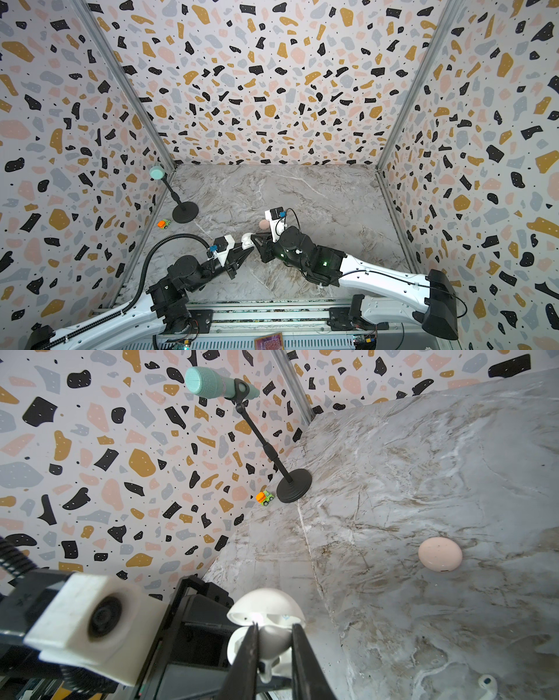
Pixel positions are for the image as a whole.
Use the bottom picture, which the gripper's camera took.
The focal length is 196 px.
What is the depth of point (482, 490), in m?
0.31
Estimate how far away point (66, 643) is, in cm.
8.0
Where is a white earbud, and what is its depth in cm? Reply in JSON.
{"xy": [272, 642], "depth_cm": 9.3}
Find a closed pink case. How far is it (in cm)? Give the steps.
Position in the image: (439, 553)
Opposite edges: (439, 536), (439, 571)
Size in the image = 571 - 536 = 35 px
True size ≈ 4.8 cm
Depth = focal length × true size / size in the image = 196 × 4.8 / 35 = 26.9 cm
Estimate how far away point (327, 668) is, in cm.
30.0
